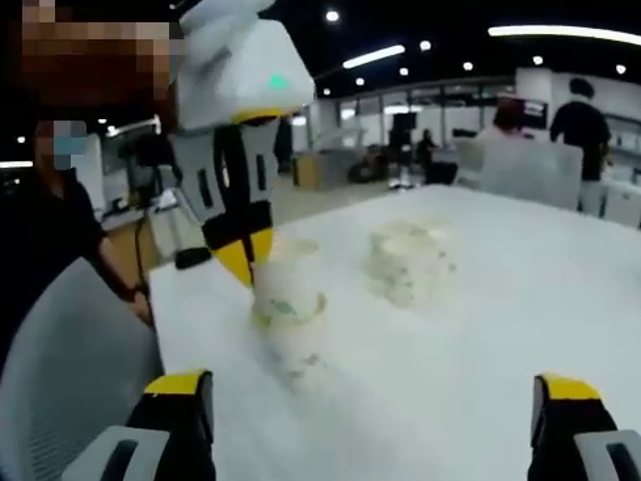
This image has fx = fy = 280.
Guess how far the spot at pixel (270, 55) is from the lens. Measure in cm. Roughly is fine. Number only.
11
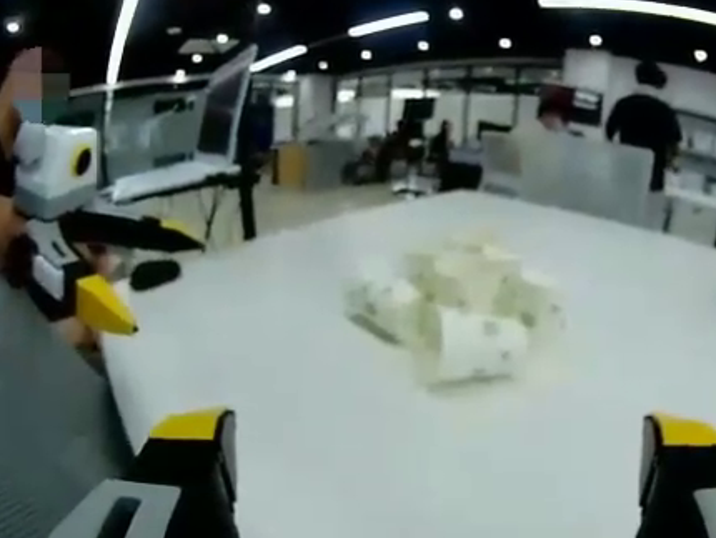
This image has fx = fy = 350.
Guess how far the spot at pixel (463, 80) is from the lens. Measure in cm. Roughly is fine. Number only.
500
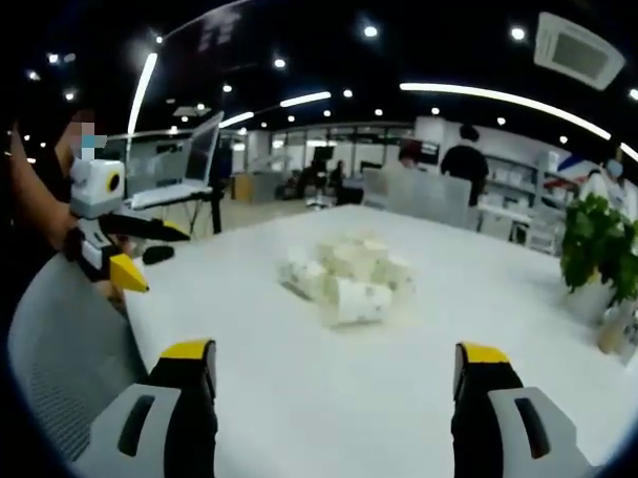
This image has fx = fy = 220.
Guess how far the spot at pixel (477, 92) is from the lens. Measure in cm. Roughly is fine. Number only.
223
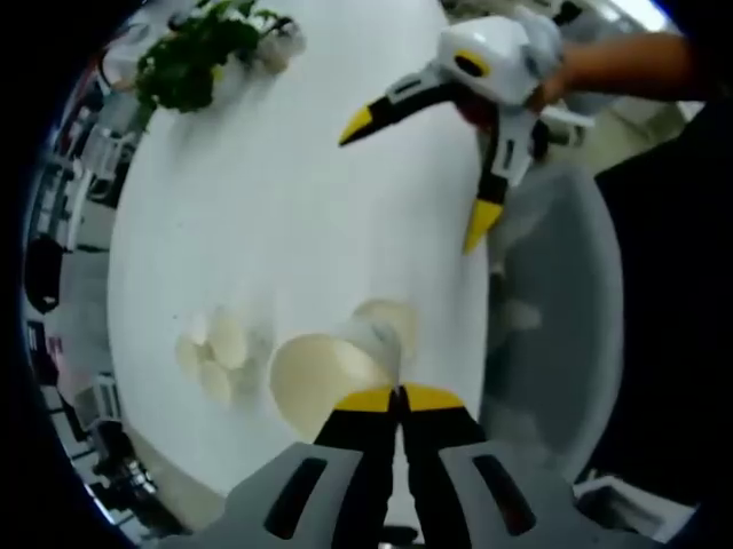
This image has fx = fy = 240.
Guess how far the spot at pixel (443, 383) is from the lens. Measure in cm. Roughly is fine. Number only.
32
